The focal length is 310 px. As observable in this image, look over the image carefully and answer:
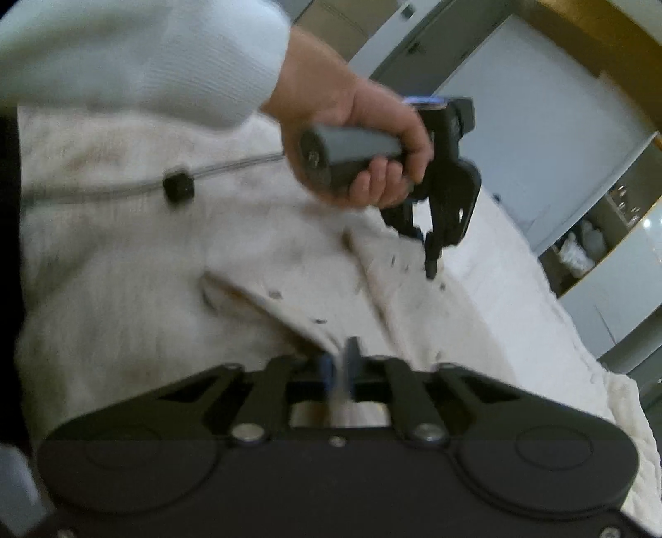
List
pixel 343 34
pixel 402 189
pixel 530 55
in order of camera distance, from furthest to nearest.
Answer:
pixel 530 55 → pixel 343 34 → pixel 402 189

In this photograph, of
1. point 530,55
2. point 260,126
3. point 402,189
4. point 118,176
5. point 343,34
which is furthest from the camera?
point 530,55

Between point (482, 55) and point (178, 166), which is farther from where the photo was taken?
point (482, 55)

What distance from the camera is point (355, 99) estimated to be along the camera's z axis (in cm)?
20.2

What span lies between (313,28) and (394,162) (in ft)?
4.310

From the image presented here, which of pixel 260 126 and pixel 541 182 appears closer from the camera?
pixel 260 126

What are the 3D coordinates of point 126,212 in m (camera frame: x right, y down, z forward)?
(-0.146, -0.049, 0.172)

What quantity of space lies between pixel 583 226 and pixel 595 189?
344 mm

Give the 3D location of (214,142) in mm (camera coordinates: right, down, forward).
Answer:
(-134, -152, 290)

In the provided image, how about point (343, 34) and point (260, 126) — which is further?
point (343, 34)

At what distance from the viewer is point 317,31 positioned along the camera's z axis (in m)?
1.048

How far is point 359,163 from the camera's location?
21.9 centimetres

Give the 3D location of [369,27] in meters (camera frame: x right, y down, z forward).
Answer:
(0.151, -1.256, 1.126)

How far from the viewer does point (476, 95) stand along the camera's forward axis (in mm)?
2152

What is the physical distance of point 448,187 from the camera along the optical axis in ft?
0.892

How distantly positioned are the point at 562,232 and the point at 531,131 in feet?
2.849

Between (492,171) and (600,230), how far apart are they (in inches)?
41.20

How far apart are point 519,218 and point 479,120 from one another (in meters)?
0.904

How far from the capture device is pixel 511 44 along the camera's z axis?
1.837 meters

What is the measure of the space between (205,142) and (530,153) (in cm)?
260.3

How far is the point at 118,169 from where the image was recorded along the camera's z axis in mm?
186

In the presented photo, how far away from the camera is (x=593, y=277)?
1755mm

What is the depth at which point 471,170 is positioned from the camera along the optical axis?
255 mm
